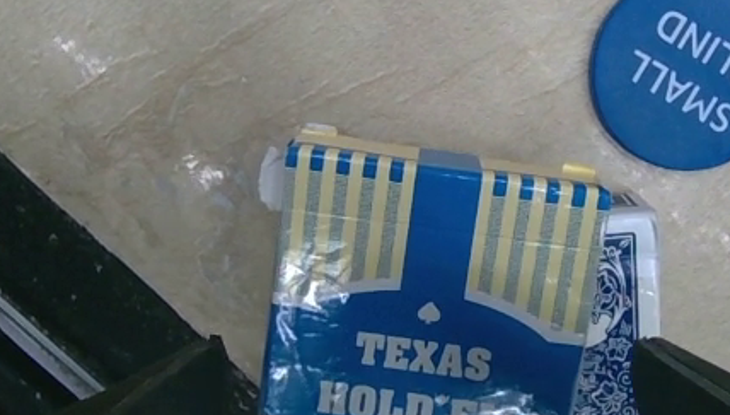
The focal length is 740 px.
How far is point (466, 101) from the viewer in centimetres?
18.1

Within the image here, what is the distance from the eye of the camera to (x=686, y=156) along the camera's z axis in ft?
0.573

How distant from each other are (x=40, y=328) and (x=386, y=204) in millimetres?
114

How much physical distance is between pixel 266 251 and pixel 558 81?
0.085 metres

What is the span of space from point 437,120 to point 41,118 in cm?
9.9

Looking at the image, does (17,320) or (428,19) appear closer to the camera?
(428,19)

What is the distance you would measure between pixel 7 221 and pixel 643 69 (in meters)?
0.167

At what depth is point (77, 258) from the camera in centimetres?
20.3

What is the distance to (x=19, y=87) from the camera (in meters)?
0.191

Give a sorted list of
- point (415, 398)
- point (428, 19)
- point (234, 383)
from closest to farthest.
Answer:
point (415, 398) → point (428, 19) → point (234, 383)

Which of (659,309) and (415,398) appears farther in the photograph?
(659,309)

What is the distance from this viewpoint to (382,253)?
150mm

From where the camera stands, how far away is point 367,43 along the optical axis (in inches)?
7.09

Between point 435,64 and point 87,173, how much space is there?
0.092 m

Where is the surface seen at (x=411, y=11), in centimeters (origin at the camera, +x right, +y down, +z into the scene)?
(1.2, -4.8, 17.7)

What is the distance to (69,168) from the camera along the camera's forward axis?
194 mm

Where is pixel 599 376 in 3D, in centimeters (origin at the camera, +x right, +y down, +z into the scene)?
(5.6, 4.0, 17.4)

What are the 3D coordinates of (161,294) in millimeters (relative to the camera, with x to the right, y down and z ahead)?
(-52, 22, 199)

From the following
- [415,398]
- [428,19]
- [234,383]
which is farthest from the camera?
[234,383]

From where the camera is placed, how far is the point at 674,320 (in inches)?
7.38

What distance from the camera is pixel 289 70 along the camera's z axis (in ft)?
0.602

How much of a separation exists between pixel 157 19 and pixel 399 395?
0.349 ft

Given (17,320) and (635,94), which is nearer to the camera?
(635,94)
